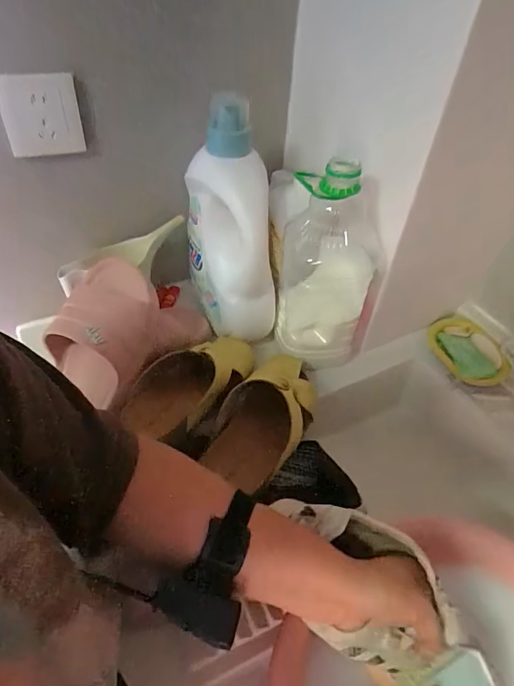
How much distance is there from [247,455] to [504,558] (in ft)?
0.97

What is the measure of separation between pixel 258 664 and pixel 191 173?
56.7cm

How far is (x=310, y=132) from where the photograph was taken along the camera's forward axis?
48.5cm

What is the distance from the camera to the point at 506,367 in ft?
2.09

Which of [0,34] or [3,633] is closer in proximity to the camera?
[3,633]

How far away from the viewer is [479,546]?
46.8cm

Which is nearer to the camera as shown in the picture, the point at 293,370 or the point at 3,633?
the point at 3,633

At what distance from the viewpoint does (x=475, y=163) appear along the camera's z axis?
642 millimetres

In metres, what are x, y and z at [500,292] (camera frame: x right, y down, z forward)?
(0.507, -0.105, 0.896)

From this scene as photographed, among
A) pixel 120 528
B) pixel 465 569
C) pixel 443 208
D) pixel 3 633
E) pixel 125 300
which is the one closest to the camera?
pixel 3 633

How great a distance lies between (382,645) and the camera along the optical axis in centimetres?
36.4

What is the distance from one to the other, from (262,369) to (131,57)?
383 mm

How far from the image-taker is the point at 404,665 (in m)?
0.36

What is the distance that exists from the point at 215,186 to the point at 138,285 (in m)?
0.16

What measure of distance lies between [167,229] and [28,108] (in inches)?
9.09

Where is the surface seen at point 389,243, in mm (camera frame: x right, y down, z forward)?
(160, -120, 519)

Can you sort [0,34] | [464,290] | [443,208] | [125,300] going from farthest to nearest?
[464,290]
[443,208]
[125,300]
[0,34]

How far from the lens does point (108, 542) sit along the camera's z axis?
12.38 inches

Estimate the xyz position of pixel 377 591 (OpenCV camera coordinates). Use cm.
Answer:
(10.1, 20.7, 35.4)

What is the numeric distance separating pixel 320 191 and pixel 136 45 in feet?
0.78

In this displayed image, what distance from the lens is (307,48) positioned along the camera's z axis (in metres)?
0.28

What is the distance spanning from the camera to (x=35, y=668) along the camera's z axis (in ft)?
0.61

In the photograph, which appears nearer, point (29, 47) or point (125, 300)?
point (29, 47)
